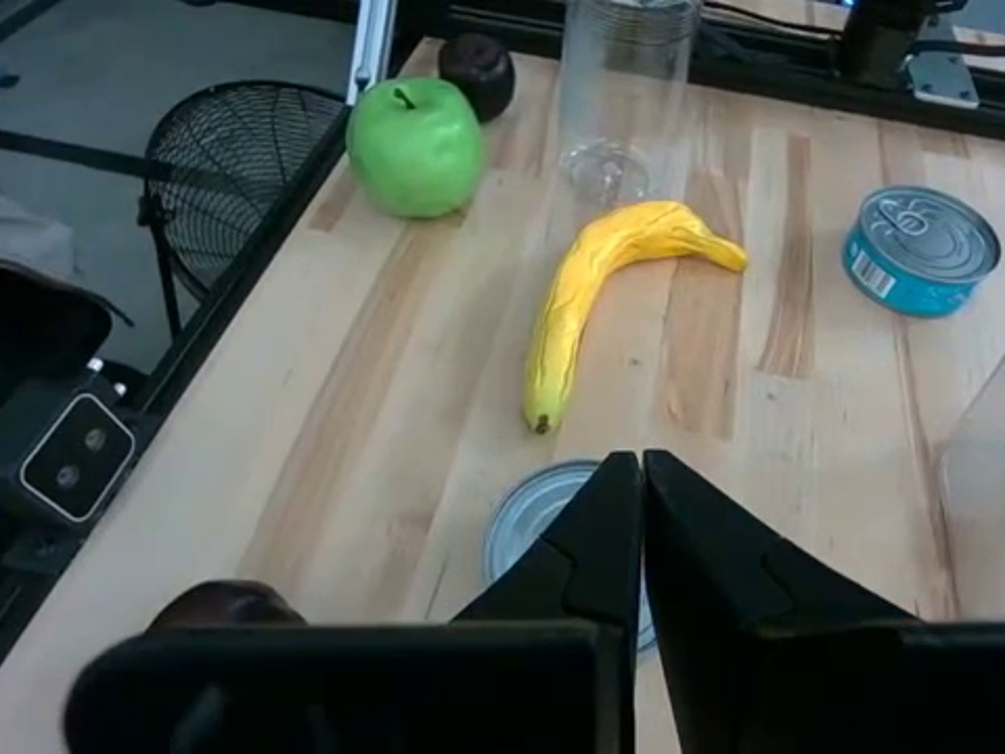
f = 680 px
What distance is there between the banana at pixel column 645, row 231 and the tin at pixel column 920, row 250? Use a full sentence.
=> The vector from the banana at pixel column 645, row 231 to the tin at pixel column 920, row 250 has a length of 6.5 in.
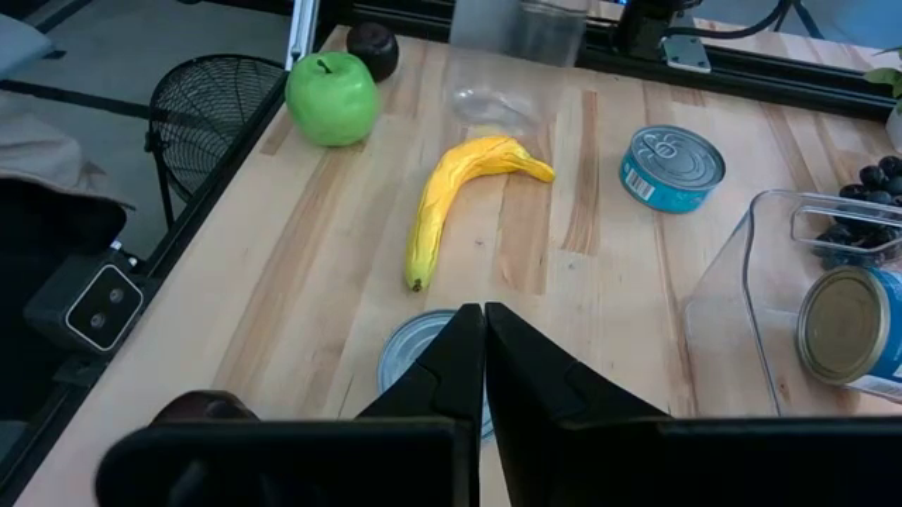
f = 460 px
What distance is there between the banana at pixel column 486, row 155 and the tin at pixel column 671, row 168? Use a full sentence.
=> The vector from the banana at pixel column 486, row 155 to the tin at pixel column 671, row 168 has a length of 6.5 in.
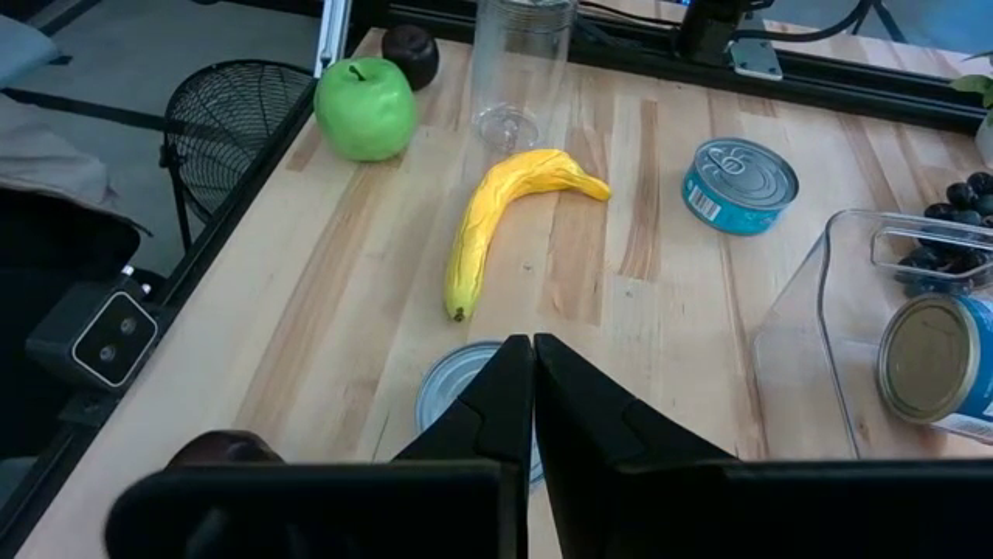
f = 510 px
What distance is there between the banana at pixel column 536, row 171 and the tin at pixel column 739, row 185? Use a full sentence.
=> The vector from the banana at pixel column 536, row 171 to the tin at pixel column 739, row 185 has a length of 6.5 in.
